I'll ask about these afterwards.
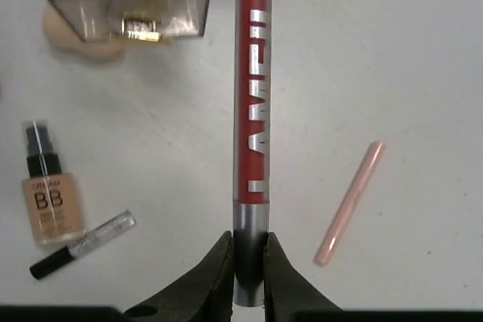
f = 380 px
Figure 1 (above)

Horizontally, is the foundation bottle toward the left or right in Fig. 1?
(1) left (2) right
1
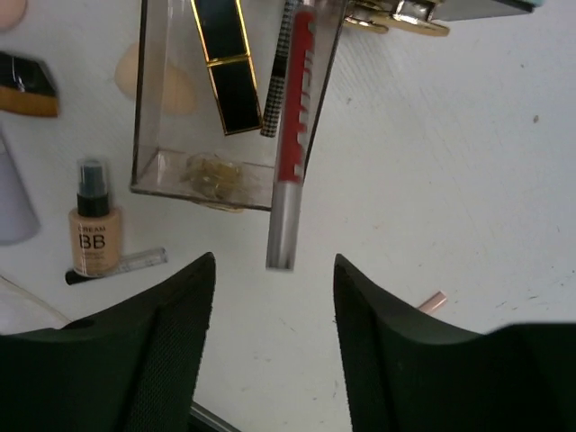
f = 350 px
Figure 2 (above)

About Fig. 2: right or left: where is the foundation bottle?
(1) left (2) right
1
